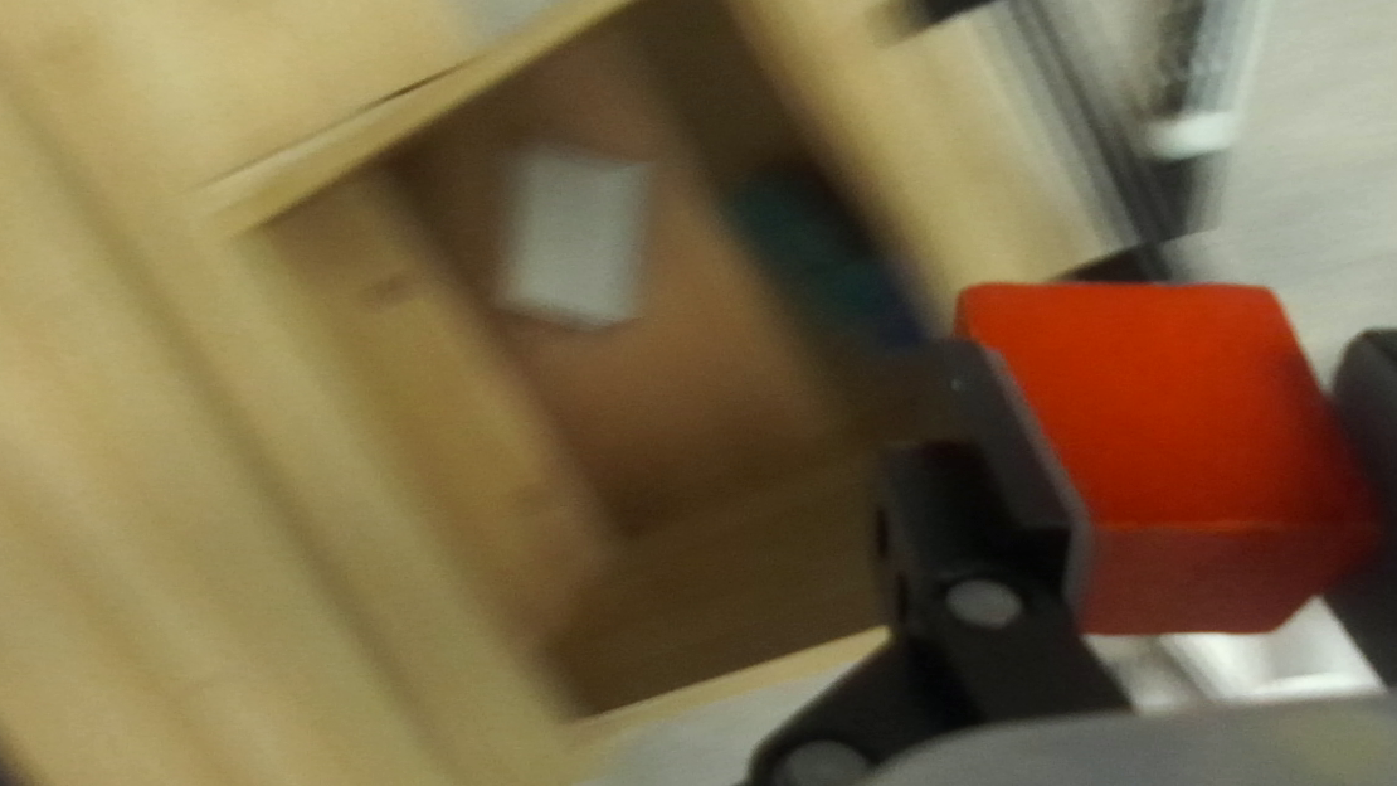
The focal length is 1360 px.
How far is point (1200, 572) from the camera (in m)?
0.15
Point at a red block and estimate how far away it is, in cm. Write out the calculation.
Position in the image: (1162, 367)
Opposite edges: (1112, 285), (1256, 632)
Apparent span = sqrt((1256 - 1112)**2 + (632 - 285)**2) = 376 px
True span ~ 4.5 cm
Distance = focal length * true span / apparent span = 1360 * 4.5 / 376 = 16.3 cm
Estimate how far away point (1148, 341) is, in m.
0.16
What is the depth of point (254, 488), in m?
0.33
